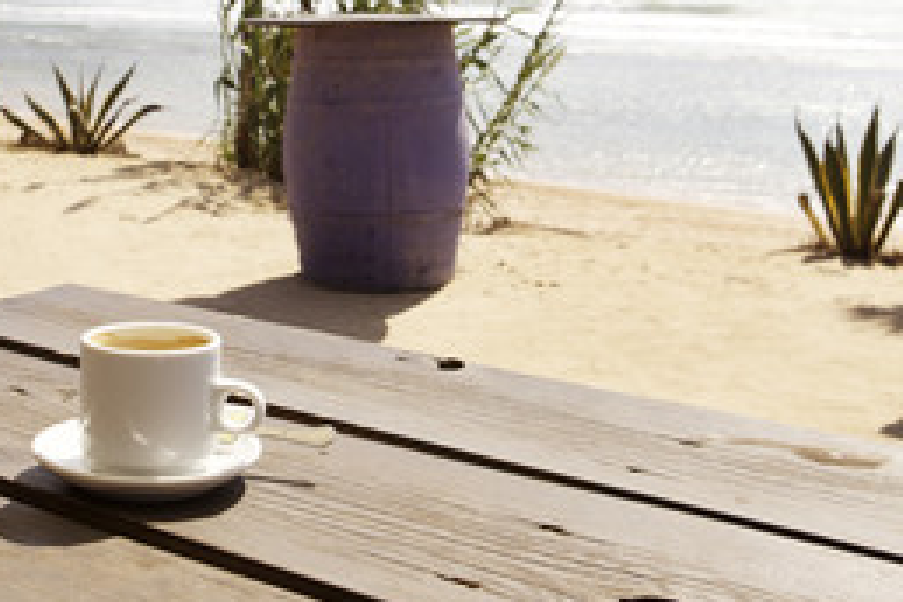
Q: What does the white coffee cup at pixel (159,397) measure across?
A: 8 cm.
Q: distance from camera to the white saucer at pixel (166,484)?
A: 119 cm.
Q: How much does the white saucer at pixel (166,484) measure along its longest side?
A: 12 cm.
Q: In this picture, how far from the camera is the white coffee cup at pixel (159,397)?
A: 120 cm.
